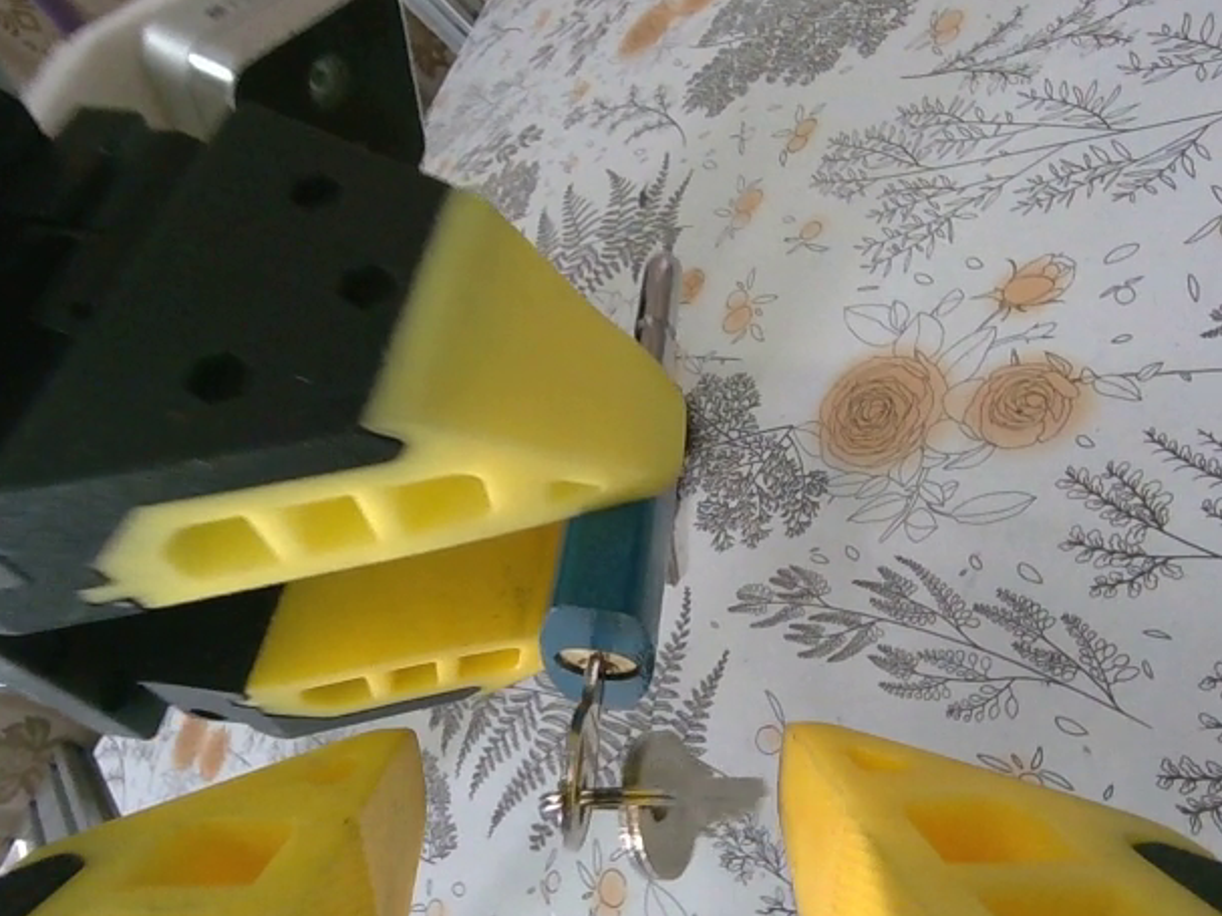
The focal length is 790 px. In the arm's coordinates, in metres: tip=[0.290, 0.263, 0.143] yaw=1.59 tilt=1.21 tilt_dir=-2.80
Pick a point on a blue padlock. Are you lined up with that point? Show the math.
Blue padlock: at (606, 606)
Where the gripper would land if lowered vertically: (986, 892)
Gap right in the picture ≈ 0.012 m (measured parallel to the ground, though from here the point appears left of the landing spot)
Gap up in the picture ≈ 0.013 m
Picture right, in the arm's axes = (cos(yaw), sin(yaw)) = (cos(1.59), sin(1.59)) = (-0.019, 1.000)
Picture up, in the arm's axes = (-sin(yaw), cos(yaw)) = (-1.000, -0.019)
Move = gap right × picture right + gap up × picture up = 0.012 × (-0.019, 1.000) + 0.013 × (-1.000, -0.019) = (-0.013, 0.012) m
Goal = tip + move = (0.290, 0.263) + (-0.013, 0.012) = (0.277, 0.275) m
Length of the move = √((-0.013)² + 0.012²) = 0.018 m
Lined up (within 0.02 m)? 0.018 < 0.02, so yes
